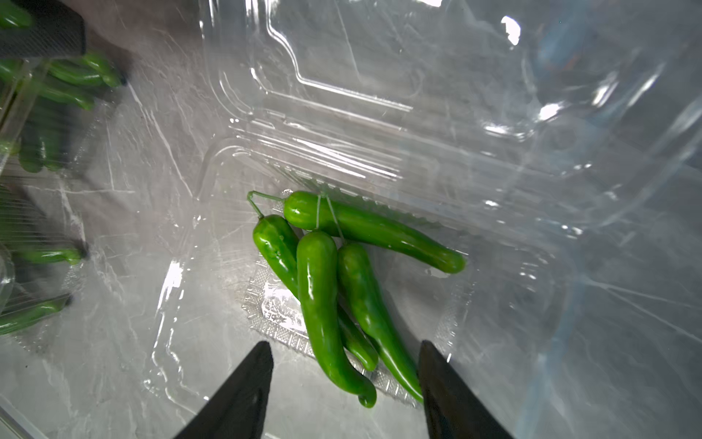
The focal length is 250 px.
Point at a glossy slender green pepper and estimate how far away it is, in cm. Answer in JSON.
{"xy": [315, 247], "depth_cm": 13.5}
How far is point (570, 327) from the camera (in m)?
0.143
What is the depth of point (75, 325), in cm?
20.1
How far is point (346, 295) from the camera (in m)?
0.148
